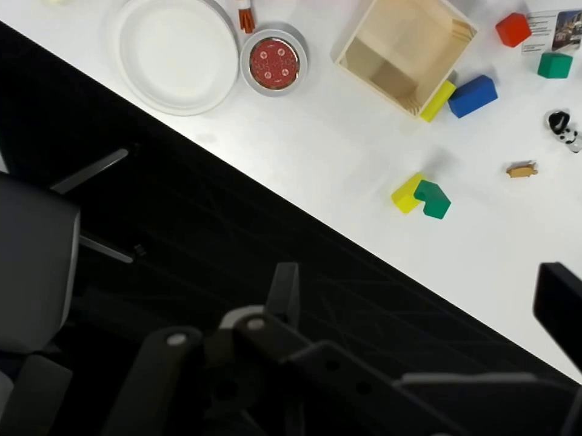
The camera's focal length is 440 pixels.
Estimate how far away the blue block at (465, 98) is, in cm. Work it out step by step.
True size ~ 6.4 cm
Edges: (450, 107), (493, 84)
Size in pixels = sqrt((493 - 450)**2 + (107 - 84)**2) = 49 px
Depth = focal length * true size / size in pixels = 440 * 6.4 / 49 = 57.5 cm
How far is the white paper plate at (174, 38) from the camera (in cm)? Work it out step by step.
True size ~ 14.8 cm
Edges: (115, 57), (237, 57)
Size in pixels = 237 - 115 = 122 px
Depth = focal length * true size / size in pixels = 440 * 14.8 / 122 = 53.4 cm
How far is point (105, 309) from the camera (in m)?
1.62
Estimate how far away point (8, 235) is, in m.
0.90
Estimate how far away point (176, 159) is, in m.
1.39
